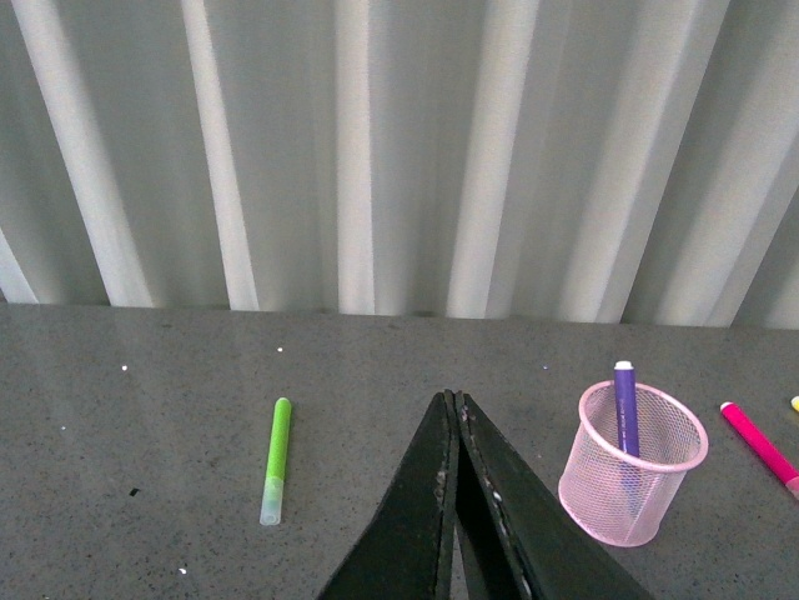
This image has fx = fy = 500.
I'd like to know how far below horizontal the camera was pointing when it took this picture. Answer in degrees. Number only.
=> 29
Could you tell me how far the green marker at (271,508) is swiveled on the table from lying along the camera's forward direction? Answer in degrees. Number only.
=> 8
